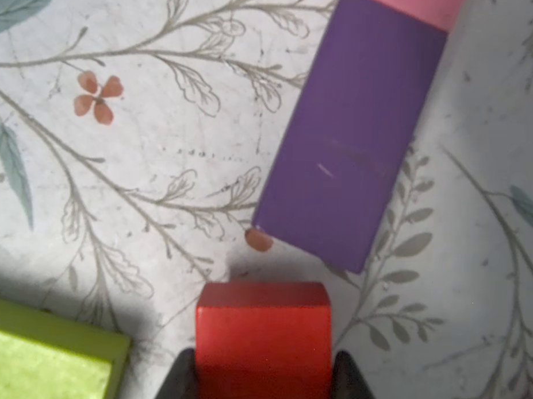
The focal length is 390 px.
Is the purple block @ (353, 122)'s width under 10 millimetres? no
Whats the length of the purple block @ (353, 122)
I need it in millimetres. 58
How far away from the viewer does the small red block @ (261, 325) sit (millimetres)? 84
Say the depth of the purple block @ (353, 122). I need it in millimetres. 93
